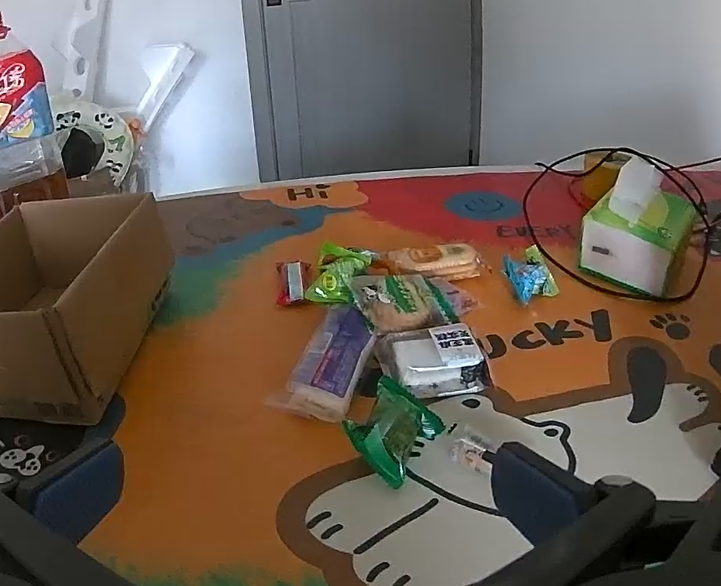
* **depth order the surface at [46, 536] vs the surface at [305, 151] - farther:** the surface at [305, 151]
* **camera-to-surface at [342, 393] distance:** 0.38 metres
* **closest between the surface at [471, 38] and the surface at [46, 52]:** the surface at [46, 52]
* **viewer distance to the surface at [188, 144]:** 2.07 metres
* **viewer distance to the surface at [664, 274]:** 0.49 metres
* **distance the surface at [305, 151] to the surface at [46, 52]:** 1.07 metres
